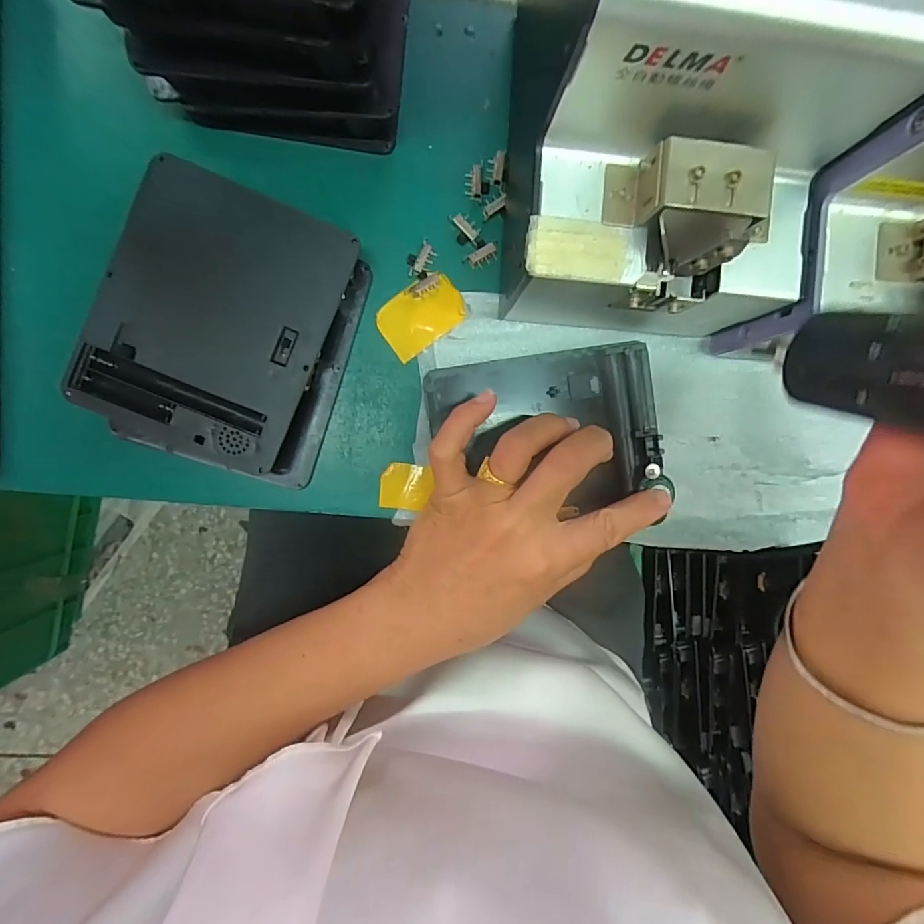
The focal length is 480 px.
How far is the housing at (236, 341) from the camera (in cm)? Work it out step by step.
Edges: (272, 198), (177, 456)
True span ≈ 14.5 cm
Span in pixels = √((272 - 177)² + (456 - 198)²) = 275 px
Depth = focal length × true span / span in pixels = 480 × 14.5 / 275 = 25.3 cm
